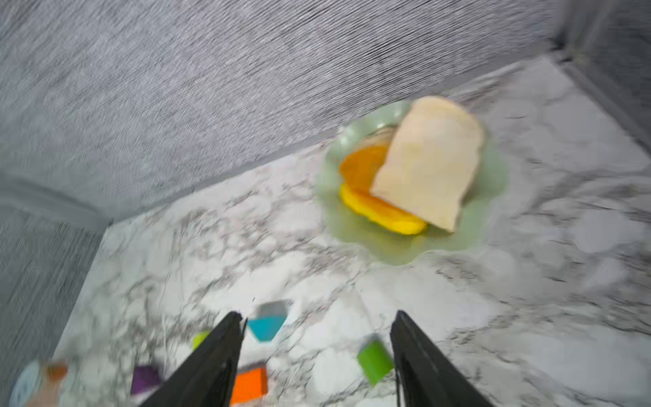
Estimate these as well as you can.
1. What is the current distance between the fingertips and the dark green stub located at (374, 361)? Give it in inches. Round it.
The dark green stub located at (374, 361) lies roughly 8 in from the fingertips.
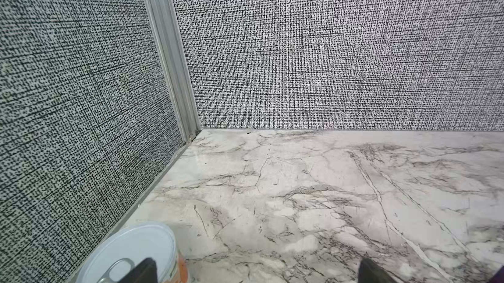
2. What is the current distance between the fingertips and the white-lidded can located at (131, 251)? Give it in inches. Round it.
The white-lidded can located at (131, 251) lies roughly 5 in from the fingertips.
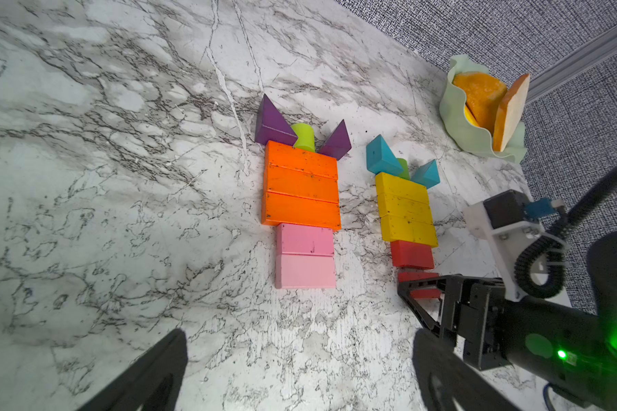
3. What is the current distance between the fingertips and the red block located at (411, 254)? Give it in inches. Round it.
The red block located at (411, 254) lies roughly 10 in from the fingertips.
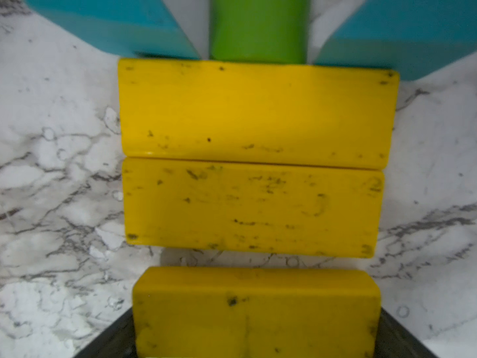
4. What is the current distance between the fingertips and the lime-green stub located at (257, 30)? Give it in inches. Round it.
The lime-green stub located at (257, 30) lies roughly 4 in from the fingertips.
